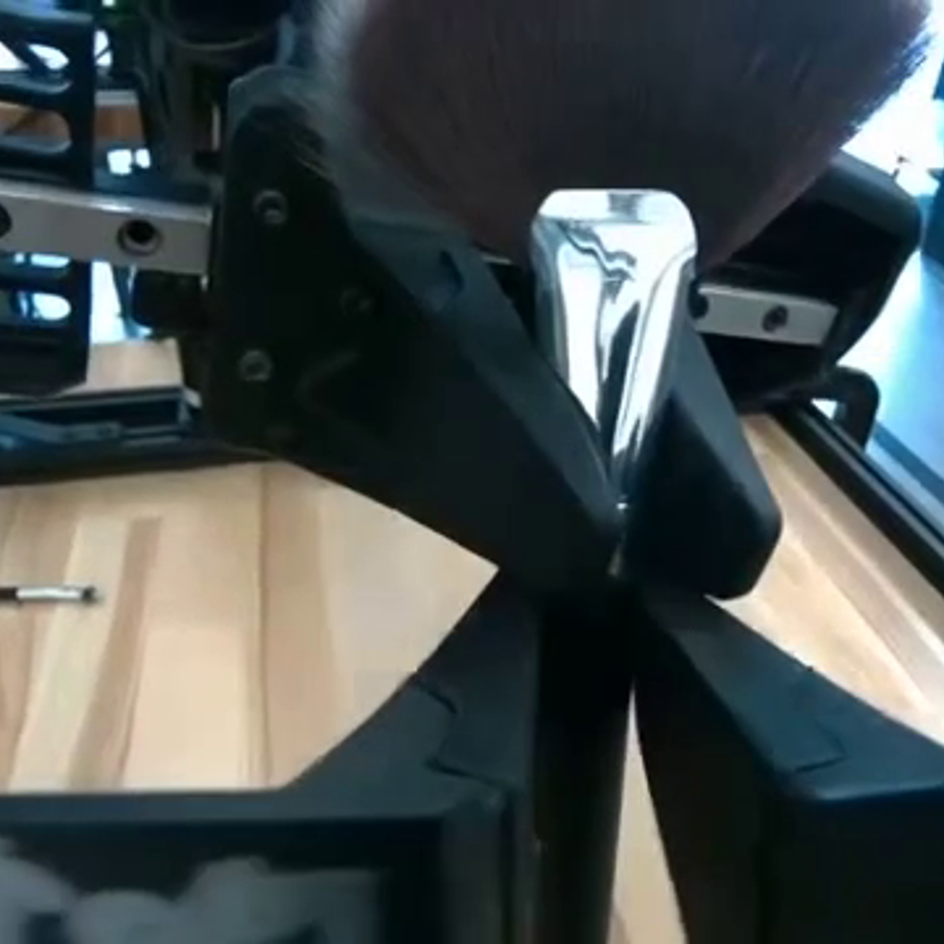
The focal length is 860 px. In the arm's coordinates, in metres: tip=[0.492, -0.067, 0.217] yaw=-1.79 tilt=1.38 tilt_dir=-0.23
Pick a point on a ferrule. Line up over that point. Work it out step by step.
Ferrule: pixel (617, 342)
Going straight down, the gripper lands at: (600, 608)
Gap right in the picture ≈ 0.002 m
Gap up in the picture ≈ 0.012 m
Picture right, in the arm's axes = (cos(yaw), sin(yaw)) = (cos(-1.79), sin(-1.79)) = (-0.217, -0.976)
Picture up, in the arm's axes = (-sin(yaw), cos(yaw)) = (0.976, -0.217)
Move = gap right × picture right + gap up × picture up = 0.002 × (-0.217, -0.976) + 0.012 × (0.976, -0.217) = (0.011, -0.005) m
Goal = tip + move = (0.492, -0.067) + (0.011, -0.005) = (0.503, -0.072) m
Distance to move = √(0.011² + (-0.005)²) = 0.012 m
Lined up before the move (within 0.02 m)? 0.012 < 0.02, so yes
